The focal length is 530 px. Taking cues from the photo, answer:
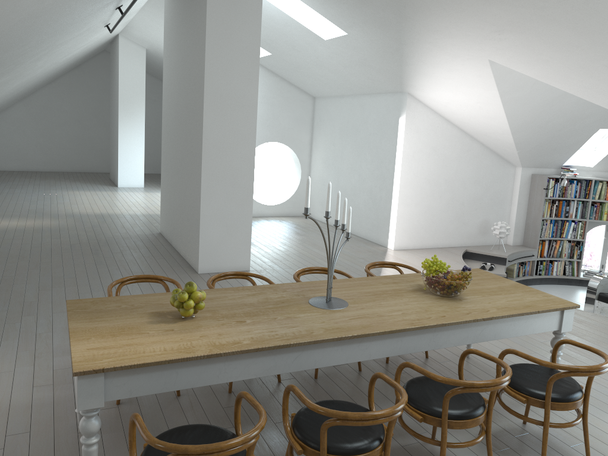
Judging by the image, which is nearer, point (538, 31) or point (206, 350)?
point (206, 350)

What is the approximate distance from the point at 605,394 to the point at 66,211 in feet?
32.0

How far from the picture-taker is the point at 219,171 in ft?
22.0

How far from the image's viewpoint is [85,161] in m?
18.0

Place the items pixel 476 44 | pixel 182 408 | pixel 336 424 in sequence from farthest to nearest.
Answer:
pixel 476 44
pixel 182 408
pixel 336 424

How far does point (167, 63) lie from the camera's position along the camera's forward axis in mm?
8422

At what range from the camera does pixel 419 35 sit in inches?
251

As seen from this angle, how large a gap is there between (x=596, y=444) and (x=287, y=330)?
2.24 meters

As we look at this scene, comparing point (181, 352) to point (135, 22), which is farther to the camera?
point (135, 22)

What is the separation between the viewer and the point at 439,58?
22.1 feet

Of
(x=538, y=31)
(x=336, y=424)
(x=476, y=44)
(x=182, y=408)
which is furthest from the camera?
(x=476, y=44)

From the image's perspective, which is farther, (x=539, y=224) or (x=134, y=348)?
(x=539, y=224)

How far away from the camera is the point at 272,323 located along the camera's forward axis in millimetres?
3064

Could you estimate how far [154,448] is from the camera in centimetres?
233

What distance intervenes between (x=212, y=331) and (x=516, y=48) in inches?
181

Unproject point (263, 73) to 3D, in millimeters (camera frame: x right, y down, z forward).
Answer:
(-841, -2870, 10877)

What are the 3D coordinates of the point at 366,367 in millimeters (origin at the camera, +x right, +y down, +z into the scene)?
(516, 1293, 4374)

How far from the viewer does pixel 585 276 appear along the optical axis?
10.0 m

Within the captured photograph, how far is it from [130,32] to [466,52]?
32.3 ft

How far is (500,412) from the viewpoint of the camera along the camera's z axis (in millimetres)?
3781

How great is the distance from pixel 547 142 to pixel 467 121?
148 centimetres

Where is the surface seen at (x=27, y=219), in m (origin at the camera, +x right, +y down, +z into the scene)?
(-5.02, 0.13, 9.56)

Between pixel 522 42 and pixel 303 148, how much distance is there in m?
6.51
